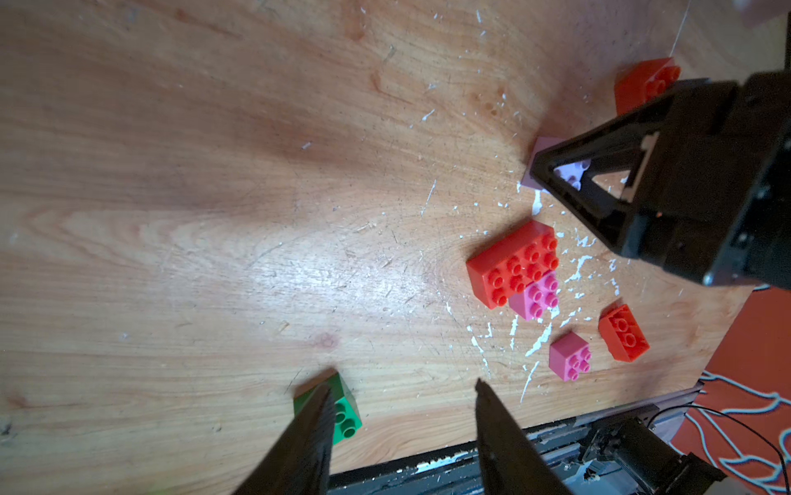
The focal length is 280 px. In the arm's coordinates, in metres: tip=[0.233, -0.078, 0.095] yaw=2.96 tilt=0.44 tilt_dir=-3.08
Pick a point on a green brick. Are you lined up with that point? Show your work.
Green brick: pixel (347, 411)
Where the gripper would land: (343, 283)
Error right in the image ≈ -0.008 m
Error up in the image ≈ -0.075 m
Image right, in the arm's axes = (cos(yaw), sin(yaw)) = (cos(2.96), sin(2.96)) = (-0.984, 0.181)
Image up, in the arm's axes = (-sin(yaw), cos(yaw)) = (-0.181, -0.984)
Move = error right × image right + error up × image up = -0.008 × (-0.984, 0.181) + (-0.075) × (-0.181, -0.984) = (0.021, 0.072) m
New position = tip + move = (0.233, -0.078) + (0.021, 0.072) = (0.254, -0.006) m
Distance to move = √(0.021² + 0.072²) = 0.075 m
Lined up (within 0.02 m)? 0.075 ≥ 0.02, so no
